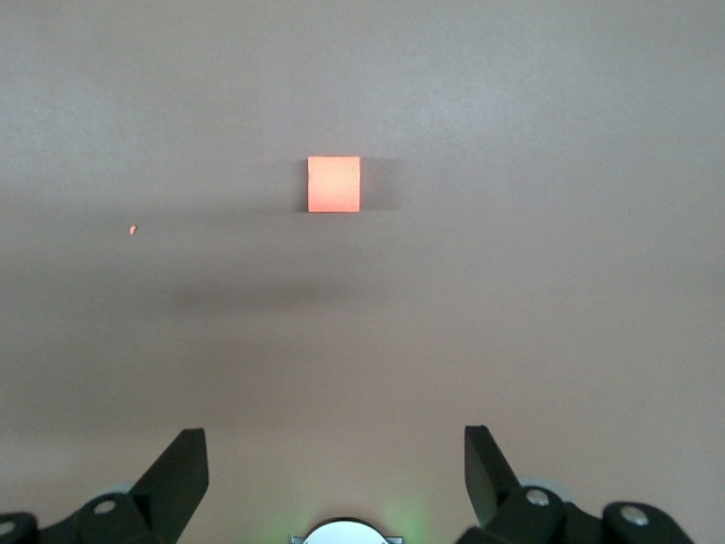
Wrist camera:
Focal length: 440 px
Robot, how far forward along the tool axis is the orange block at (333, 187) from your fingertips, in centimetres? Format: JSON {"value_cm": 35.6}
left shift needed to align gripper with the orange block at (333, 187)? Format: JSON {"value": true}
